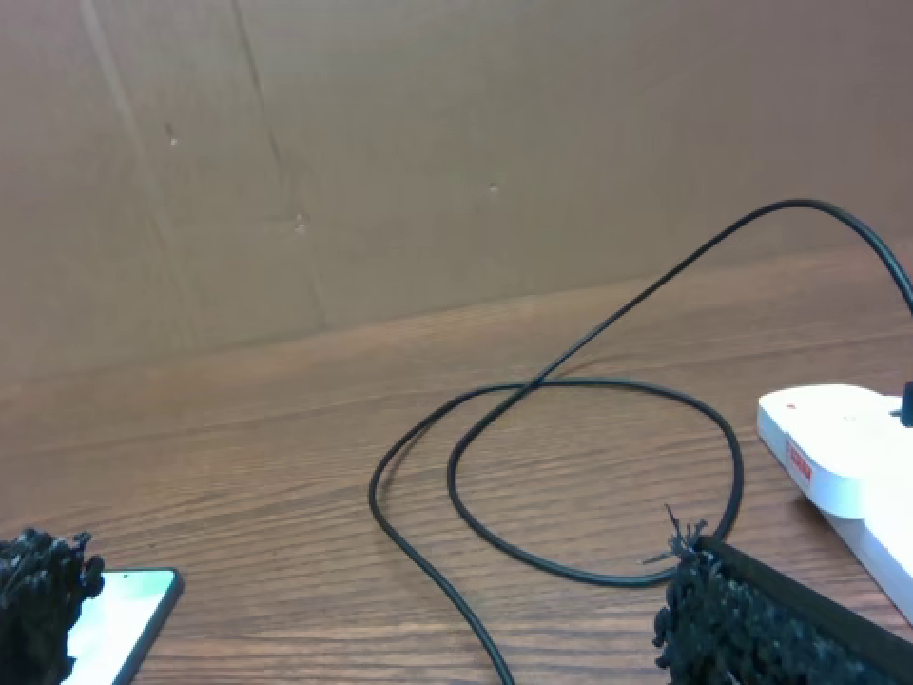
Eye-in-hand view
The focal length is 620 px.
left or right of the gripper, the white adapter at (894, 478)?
Should be right.
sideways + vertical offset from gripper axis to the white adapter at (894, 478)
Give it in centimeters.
You'd move 21.4 cm to the right and 8.8 cm down.
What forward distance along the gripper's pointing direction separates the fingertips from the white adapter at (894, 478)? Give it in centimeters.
13.8 cm.
